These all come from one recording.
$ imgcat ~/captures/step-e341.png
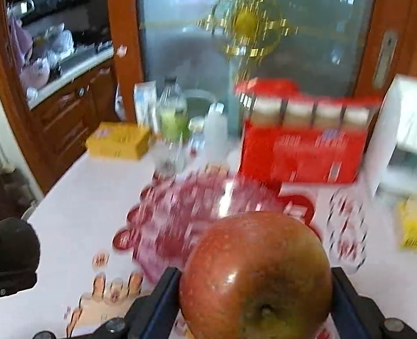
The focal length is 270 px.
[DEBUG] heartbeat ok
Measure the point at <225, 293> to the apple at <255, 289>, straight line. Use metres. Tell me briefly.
About 0.010m, straight-line.

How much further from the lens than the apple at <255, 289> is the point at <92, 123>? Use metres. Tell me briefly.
Something like 1.643m.

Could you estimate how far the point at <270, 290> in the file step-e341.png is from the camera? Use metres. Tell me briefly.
Depth: 0.082m.

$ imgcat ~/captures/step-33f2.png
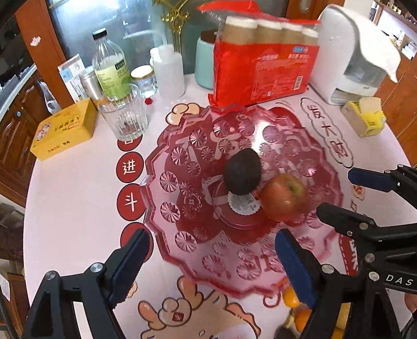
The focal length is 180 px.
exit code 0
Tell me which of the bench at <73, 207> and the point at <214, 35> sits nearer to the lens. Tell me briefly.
Should be the bench at <73, 207>.

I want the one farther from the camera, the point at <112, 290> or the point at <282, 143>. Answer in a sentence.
I think the point at <282, 143>.

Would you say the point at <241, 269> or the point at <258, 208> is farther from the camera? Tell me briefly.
Farther: the point at <258, 208>

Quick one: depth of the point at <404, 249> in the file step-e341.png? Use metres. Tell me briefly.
Roughly 0.434m.

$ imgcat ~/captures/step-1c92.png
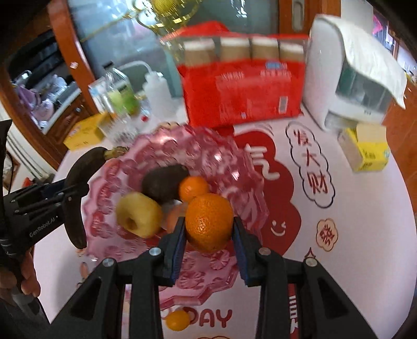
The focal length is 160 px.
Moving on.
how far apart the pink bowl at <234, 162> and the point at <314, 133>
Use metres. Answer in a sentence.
I'd say 0.249m.

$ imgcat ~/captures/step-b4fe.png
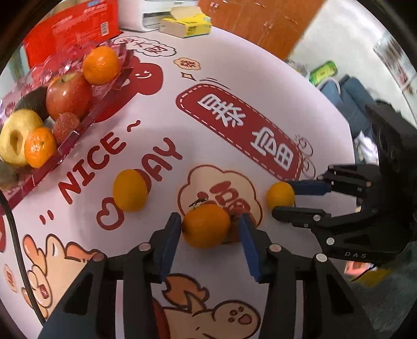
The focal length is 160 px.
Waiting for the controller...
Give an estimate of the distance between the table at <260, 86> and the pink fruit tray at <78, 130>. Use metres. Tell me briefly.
~0.323m

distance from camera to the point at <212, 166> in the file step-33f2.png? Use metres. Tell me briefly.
Close to 0.292m.

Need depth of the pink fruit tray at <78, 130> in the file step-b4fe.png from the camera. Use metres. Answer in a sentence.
It's 0.077m away.

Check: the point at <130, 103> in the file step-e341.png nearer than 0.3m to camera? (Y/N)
N

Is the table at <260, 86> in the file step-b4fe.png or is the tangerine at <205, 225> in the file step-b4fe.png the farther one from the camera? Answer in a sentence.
The table is deeper.

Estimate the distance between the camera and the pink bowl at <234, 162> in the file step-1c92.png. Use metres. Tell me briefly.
Close to 0.226m.

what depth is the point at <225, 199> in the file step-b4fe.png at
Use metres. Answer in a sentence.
That's 0.161m.

